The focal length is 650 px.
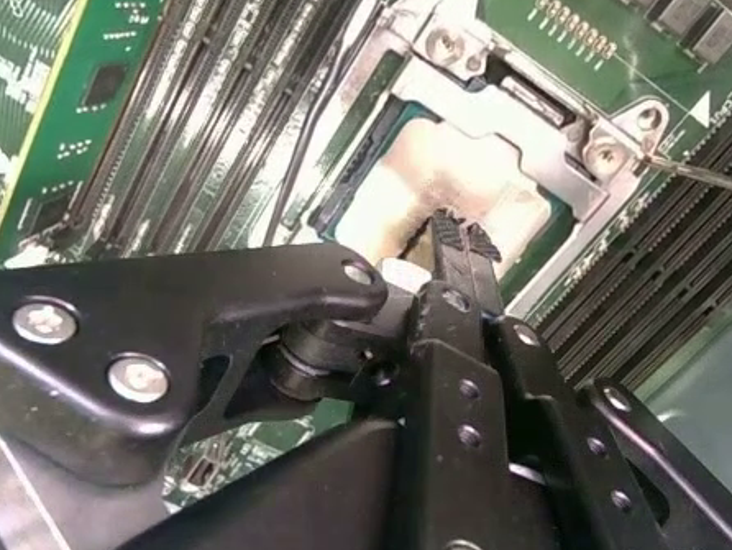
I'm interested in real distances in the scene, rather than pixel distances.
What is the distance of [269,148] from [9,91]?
62 mm

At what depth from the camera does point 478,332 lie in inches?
4.53

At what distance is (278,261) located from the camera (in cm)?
10.5

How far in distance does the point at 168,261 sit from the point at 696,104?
0.127 metres

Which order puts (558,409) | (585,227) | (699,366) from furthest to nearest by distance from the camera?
1. (699,366)
2. (585,227)
3. (558,409)

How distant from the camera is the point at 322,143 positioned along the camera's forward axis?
0.159m

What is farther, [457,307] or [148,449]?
[457,307]

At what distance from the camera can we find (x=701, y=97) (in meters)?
0.150

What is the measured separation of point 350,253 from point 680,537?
7.2cm

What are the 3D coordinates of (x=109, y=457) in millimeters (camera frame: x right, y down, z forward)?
(-26, 18, 66)

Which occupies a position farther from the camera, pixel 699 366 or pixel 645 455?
pixel 699 366

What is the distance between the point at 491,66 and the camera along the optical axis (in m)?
0.148

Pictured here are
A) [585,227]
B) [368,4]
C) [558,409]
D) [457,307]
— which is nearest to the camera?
[558,409]

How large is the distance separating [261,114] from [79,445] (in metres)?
0.106

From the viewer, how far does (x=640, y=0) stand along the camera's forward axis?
0.441 ft

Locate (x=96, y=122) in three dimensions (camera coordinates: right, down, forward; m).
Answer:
(-0.059, -0.033, 0.146)

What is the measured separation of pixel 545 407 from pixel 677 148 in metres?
0.092

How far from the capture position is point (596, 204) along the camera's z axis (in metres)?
0.157

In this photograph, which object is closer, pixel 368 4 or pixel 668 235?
pixel 368 4

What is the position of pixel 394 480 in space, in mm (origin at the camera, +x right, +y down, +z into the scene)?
(3, 24, 75)

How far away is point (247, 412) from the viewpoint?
4.06 inches

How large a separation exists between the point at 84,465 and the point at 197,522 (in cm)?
1.4

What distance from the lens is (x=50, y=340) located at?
0.069m
